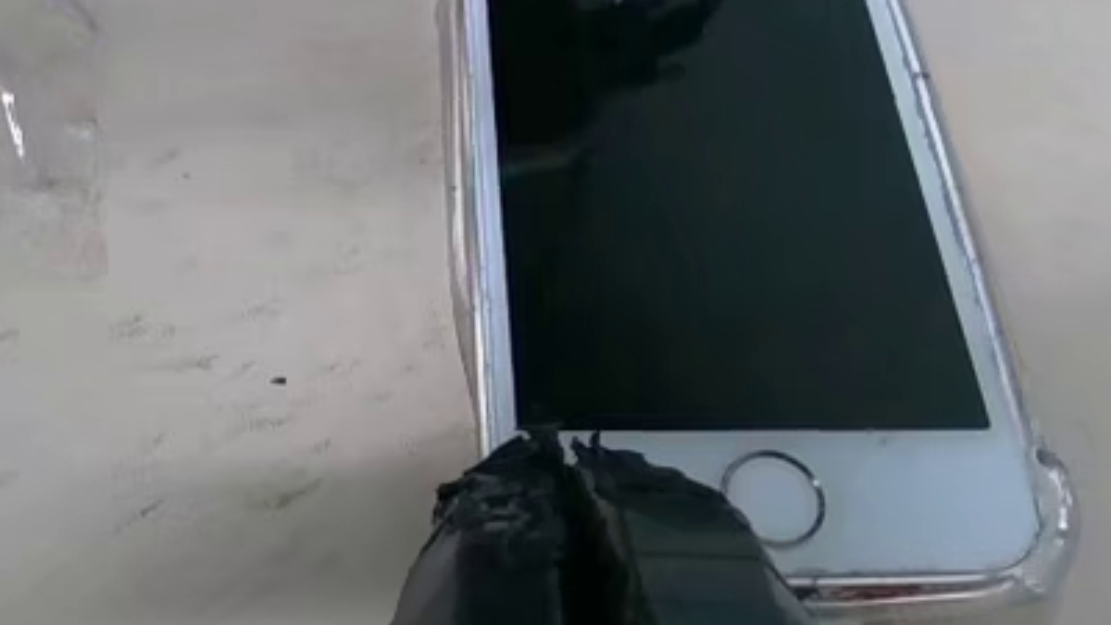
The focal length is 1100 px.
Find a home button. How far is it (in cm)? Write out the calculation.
Position in the image: (781, 495)
Opposite edges: (747, 456), (810, 537)
Span in pixels = sqrt((810 - 747)**2 + (537 - 456)**2) = 103 px
Actual span ~ 1.1 cm
Distance = focal length * actual span / span in pixels = 1100 * 1.1 / 103 = 11.7 cm
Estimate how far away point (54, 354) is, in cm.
12.9
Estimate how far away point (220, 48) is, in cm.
14.7
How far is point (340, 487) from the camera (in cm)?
12.3
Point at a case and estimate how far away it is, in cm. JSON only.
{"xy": [904, 598], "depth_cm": 11.6}
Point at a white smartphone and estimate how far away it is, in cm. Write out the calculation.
Position in the image: (720, 270)
Opposite edges: (455, 220), (948, 158)
Span in pixels = sqrt((948 - 455)**2 + (220 - 158)**2) = 497 px
Actual span ~ 6.4 cm
Distance = focal length * actual span / span in pixels = 1100 * 6.4 / 497 = 14.2 cm
